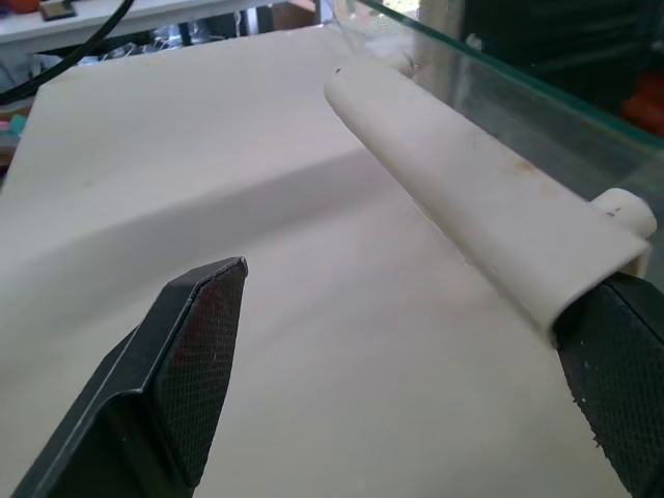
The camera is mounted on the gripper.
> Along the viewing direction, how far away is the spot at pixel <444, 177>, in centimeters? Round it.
10
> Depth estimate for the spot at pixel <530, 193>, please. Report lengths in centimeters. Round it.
10
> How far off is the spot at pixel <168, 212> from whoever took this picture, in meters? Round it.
0.34
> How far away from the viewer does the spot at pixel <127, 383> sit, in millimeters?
58
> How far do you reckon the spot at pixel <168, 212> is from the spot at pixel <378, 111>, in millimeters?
250
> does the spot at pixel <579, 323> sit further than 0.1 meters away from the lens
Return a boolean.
False
